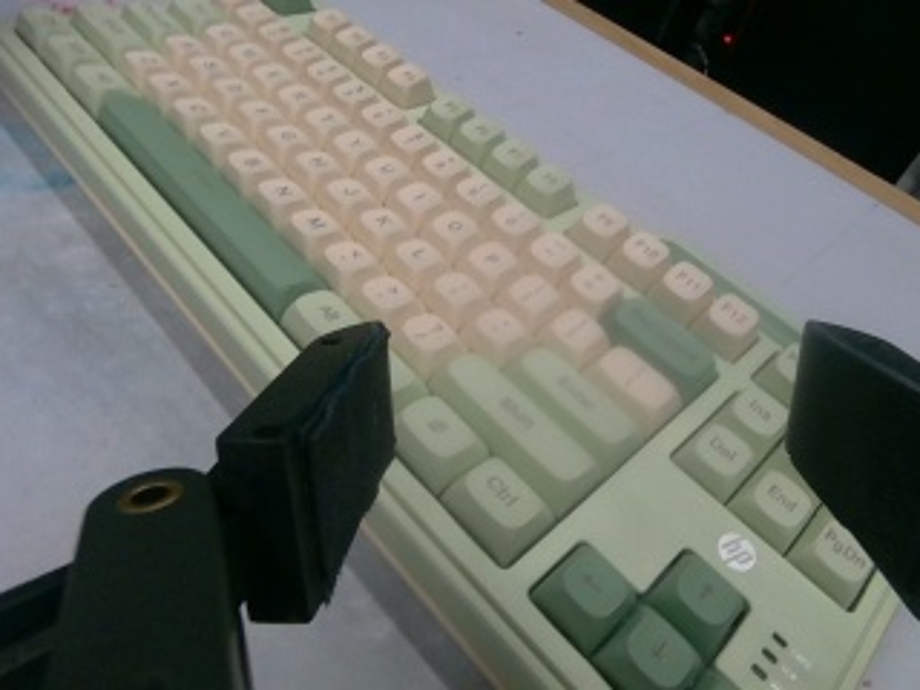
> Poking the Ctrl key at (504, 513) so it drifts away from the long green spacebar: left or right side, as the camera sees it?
left
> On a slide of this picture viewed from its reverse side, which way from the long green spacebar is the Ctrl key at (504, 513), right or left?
left
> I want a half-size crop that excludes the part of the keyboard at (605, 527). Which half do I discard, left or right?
right
